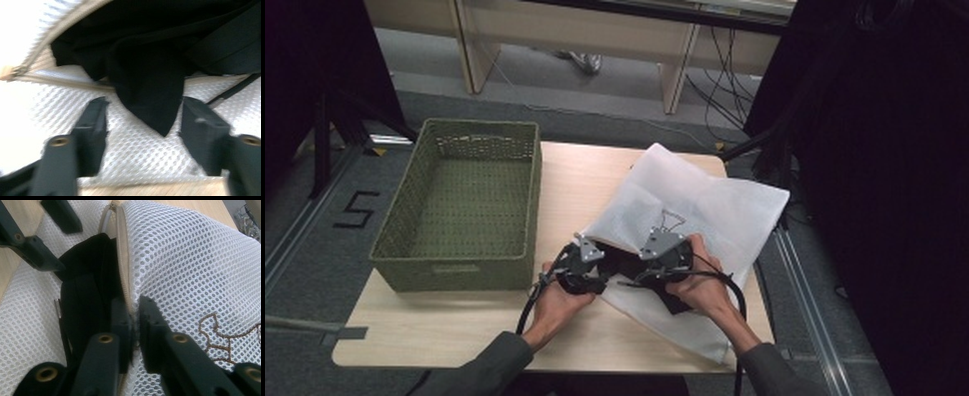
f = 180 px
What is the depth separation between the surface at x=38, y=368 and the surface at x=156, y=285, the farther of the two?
2.5 inches

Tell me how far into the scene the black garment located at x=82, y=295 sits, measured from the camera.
6.4 inches

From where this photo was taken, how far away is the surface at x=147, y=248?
4.2 inches

